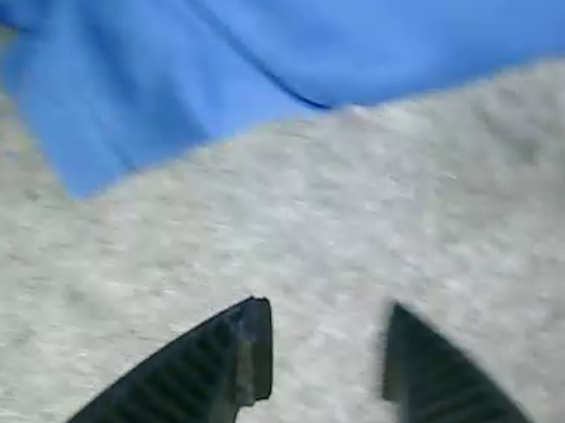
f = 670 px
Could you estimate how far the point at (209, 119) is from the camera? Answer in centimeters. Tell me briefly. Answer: That's 19.6 cm.
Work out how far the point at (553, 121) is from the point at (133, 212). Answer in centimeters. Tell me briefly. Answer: Approximately 12.8 cm.
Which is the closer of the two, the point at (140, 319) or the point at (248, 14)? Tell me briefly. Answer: The closer one is the point at (248, 14).
